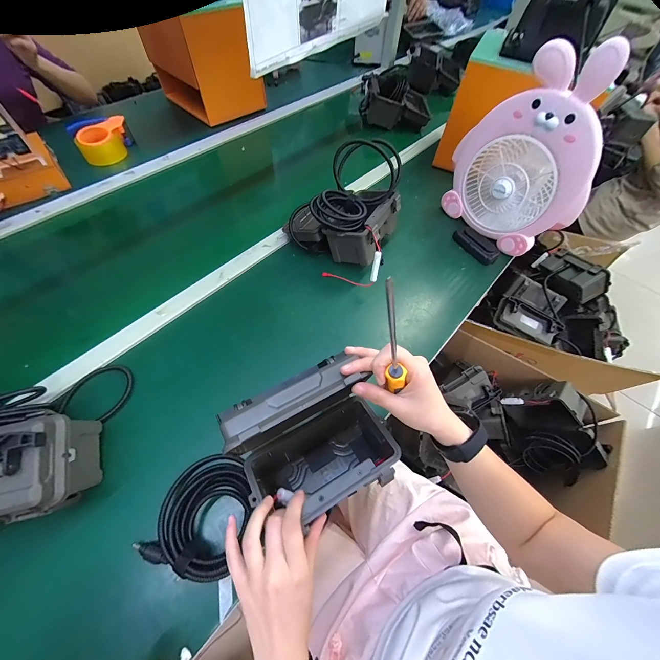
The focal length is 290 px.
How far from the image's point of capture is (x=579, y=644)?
20.9 centimetres

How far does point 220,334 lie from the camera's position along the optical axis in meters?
0.53

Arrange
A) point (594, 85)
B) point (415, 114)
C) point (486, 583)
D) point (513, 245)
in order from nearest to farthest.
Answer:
point (486, 583) → point (594, 85) → point (513, 245) → point (415, 114)

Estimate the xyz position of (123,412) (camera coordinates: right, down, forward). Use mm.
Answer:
(-314, 125, 434)

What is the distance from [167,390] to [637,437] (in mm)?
1630

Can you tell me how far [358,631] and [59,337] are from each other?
94.9cm

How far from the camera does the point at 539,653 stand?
215 mm

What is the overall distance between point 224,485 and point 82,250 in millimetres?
836

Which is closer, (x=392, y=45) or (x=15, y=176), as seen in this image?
(x=15, y=176)

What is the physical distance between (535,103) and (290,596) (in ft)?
2.62

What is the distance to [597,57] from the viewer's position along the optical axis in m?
0.44

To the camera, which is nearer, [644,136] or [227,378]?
[227,378]

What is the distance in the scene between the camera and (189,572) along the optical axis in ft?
1.08

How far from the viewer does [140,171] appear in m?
0.75

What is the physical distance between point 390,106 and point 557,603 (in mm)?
1115

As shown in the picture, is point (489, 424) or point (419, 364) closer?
point (419, 364)

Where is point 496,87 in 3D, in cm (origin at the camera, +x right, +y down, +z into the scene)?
(33.4, -48.8, 57.6)

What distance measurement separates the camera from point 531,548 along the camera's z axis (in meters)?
0.34

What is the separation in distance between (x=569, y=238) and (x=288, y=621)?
49.93 inches

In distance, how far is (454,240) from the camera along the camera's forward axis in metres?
0.67

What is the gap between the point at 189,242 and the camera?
1013 mm

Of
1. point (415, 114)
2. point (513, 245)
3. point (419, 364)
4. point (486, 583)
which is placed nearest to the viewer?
point (419, 364)

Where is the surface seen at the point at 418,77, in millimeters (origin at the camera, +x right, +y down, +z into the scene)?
(337, -959, 1088)
